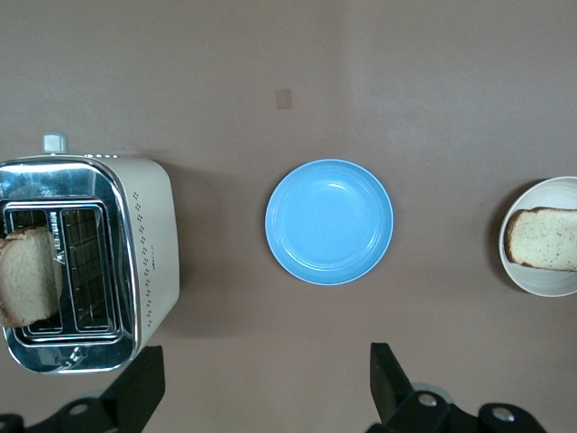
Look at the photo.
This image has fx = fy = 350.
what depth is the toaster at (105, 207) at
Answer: About 0.369 meters.
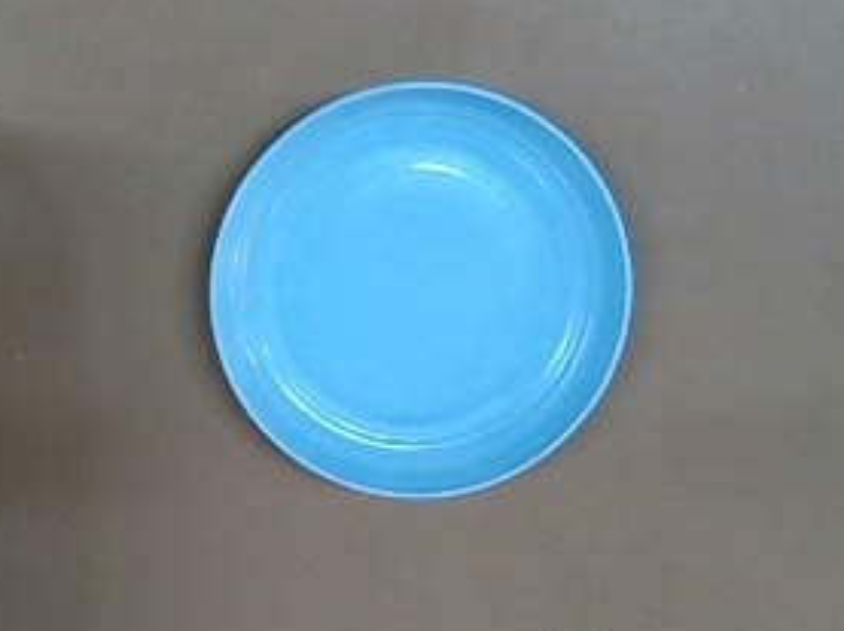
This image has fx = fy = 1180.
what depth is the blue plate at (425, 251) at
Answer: About 0.567 meters.
